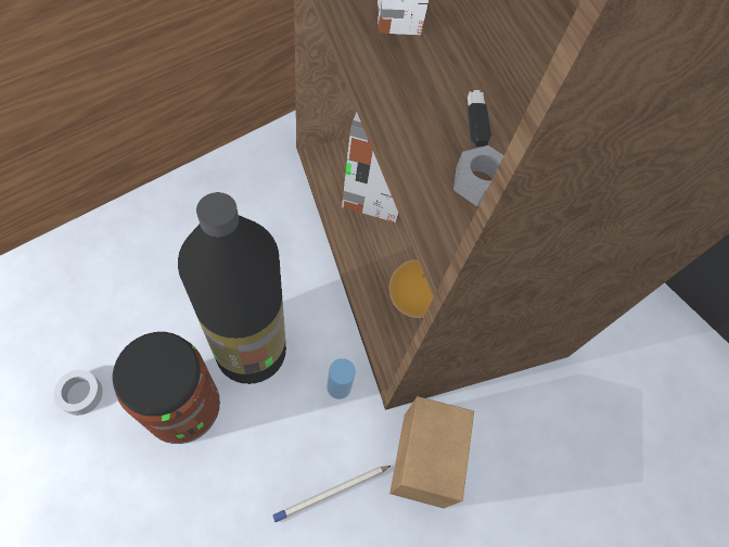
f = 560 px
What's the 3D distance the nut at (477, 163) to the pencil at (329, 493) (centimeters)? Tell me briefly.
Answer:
About 38.8 centimetres.
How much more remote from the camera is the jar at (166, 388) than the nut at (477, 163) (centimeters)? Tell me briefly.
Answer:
7.0 centimetres farther.
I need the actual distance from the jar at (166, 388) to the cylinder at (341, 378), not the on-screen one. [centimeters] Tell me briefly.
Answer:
It comes to 18.9 centimetres.
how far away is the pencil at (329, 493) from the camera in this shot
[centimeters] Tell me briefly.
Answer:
Roughly 61.4 centimetres.
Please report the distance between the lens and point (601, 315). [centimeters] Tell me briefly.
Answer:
Approximately 57.8 centimetres.
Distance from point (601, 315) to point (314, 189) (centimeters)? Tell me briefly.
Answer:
About 40.8 centimetres apart.
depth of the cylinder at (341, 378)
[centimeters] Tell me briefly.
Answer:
It's about 61.8 centimetres away.
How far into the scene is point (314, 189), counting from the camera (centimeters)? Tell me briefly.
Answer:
79.4 centimetres or so.
